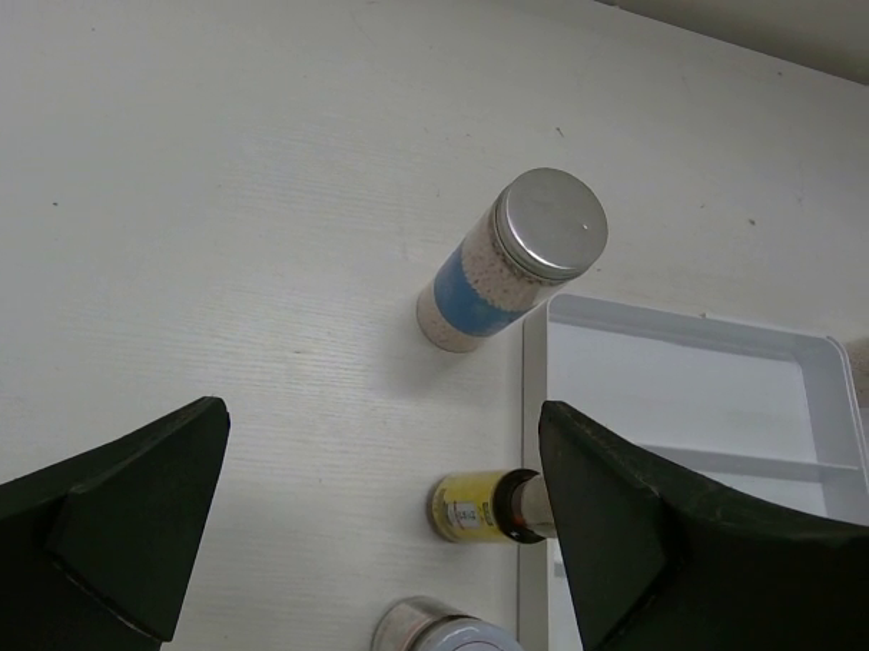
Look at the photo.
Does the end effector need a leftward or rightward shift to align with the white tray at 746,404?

Right.

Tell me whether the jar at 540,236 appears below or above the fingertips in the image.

Above.

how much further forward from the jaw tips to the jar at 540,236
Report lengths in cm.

13.5 cm.

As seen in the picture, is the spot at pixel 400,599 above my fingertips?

No.

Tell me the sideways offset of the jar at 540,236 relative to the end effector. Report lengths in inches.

Right: 2.9 in.

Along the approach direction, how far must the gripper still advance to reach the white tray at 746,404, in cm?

17.4 cm.

